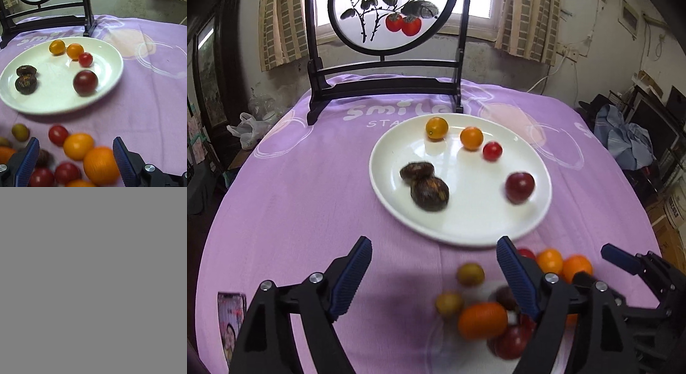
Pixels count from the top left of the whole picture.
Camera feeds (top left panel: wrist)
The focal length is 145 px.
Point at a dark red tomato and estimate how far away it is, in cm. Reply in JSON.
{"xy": [85, 82], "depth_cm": 22.0}
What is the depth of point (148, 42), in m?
0.331
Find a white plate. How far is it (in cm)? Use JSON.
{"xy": [108, 88], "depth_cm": 20.7}
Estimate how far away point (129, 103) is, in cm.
22.7
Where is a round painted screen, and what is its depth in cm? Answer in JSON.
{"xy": [42, 1], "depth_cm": 38.5}
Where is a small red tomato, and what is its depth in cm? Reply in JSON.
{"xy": [85, 59], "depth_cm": 28.5}
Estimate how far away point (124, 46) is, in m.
0.335
